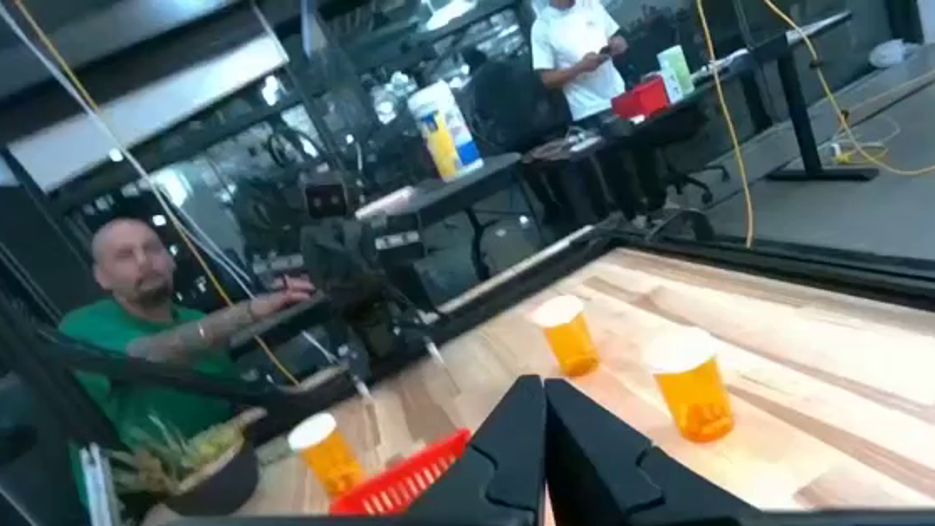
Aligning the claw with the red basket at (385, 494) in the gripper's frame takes 9 cm left and 21 cm down.
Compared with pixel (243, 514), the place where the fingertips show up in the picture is higher.
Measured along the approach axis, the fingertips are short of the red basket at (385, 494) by 22 cm.
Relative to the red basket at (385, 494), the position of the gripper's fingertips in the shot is higher.
